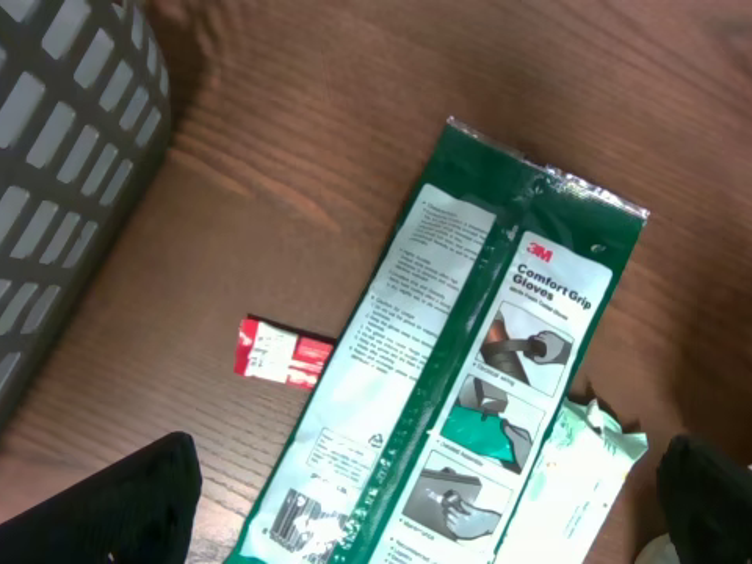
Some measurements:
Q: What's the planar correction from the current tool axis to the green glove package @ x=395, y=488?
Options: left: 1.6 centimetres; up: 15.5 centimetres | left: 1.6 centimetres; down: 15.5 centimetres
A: left: 1.6 centimetres; down: 15.5 centimetres
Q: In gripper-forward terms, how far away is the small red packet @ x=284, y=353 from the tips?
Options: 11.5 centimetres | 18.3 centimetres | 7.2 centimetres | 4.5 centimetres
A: 18.3 centimetres
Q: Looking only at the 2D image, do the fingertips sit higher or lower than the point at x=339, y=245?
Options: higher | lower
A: lower
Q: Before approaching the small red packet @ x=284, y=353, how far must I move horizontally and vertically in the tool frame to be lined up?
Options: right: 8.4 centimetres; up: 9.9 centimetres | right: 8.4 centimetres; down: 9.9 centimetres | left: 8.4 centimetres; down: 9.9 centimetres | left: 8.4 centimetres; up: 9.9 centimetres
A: left: 8.4 centimetres; down: 9.9 centimetres
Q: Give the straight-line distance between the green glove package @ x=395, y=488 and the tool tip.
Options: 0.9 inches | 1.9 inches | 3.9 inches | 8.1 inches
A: 8.1 inches
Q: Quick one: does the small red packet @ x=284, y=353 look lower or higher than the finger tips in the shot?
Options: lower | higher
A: higher
